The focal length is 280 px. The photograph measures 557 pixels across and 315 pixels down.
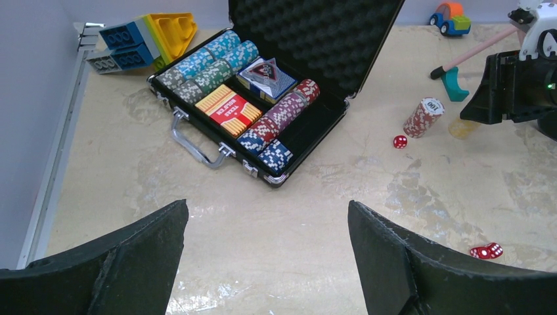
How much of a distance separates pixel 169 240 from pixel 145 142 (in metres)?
0.388

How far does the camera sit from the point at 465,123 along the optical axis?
49.5 cm

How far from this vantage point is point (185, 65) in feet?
1.597

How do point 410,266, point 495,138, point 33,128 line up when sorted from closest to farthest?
1. point 410,266
2. point 33,128
3. point 495,138

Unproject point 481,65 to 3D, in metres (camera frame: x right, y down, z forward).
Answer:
(0.447, -0.212, 0.629)

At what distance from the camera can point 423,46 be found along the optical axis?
646 mm

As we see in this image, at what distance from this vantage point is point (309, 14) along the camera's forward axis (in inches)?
17.57

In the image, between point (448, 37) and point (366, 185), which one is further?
point (448, 37)

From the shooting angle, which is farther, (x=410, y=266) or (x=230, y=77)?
(x=230, y=77)

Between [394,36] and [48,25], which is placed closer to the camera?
[48,25]

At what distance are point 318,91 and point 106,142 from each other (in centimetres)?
36.3

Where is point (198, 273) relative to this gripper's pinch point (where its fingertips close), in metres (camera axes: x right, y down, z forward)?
(-0.103, 0.126, 0.224)

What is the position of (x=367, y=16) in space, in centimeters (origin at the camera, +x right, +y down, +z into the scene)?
(11.7, -19.9, 38.7)

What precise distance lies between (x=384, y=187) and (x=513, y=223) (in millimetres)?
213

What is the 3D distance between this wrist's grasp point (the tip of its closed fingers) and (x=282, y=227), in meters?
0.273

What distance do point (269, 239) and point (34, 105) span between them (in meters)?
0.438

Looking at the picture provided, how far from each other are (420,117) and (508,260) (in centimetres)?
25.2

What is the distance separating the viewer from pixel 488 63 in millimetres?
409

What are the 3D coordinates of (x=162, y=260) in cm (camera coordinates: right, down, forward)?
(-4.9, 4.1, 11.4)

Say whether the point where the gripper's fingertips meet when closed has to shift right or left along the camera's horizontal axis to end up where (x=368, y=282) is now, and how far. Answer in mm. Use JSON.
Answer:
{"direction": "right", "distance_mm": 43}

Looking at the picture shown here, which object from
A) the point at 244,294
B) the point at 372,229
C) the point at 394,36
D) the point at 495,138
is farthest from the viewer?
the point at 394,36

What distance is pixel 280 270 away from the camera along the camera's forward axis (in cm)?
38.2

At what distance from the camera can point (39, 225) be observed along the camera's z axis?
0.395m

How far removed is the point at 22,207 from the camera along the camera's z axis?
0.407 m

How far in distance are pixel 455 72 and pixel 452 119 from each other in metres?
0.114

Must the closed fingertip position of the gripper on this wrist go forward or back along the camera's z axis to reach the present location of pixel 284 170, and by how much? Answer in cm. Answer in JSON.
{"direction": "forward", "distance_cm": 27.1}

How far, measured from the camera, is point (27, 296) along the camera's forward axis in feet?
0.176
